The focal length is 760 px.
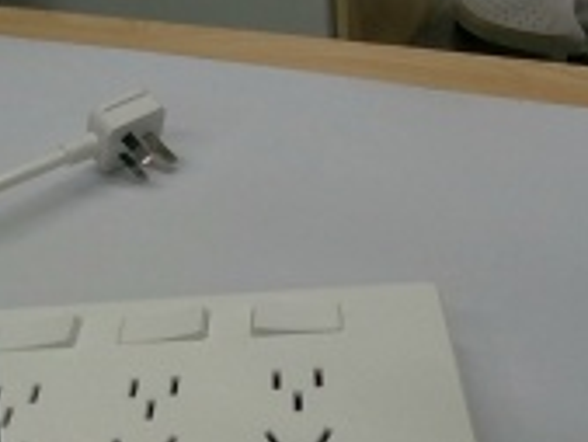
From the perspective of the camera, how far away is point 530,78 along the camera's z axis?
0.47 metres

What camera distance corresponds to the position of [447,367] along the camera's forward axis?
0.22 m

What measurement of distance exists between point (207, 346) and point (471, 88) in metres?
0.29

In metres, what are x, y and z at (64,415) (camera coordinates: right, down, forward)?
(-0.068, 0.058, 0.219)

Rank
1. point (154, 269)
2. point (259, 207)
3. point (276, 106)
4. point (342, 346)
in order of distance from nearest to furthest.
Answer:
point (342, 346) < point (154, 269) < point (259, 207) < point (276, 106)

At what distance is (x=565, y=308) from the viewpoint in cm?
27.6

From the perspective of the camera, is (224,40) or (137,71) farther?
(224,40)

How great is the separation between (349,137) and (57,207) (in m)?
0.15

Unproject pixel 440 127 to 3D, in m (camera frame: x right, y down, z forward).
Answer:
(0.075, -0.047, 0.393)

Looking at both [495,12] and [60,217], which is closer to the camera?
[60,217]

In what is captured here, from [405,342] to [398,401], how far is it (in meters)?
0.02

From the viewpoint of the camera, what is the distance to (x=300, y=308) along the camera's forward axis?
0.817ft

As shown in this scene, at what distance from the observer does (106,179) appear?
376 millimetres

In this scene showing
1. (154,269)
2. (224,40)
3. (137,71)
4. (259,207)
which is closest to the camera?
(154,269)

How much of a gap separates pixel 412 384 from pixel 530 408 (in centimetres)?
4.7

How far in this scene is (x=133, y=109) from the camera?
1.195 feet

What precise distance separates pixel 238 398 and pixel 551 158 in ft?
0.70

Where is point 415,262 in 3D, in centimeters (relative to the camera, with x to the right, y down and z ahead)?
(4.9, 1.7, 30.3)

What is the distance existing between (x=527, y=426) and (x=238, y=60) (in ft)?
1.17

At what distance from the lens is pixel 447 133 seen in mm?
386

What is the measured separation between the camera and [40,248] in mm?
332

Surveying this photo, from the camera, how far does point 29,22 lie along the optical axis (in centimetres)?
62.7

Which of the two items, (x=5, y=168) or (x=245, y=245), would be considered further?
(x=5, y=168)
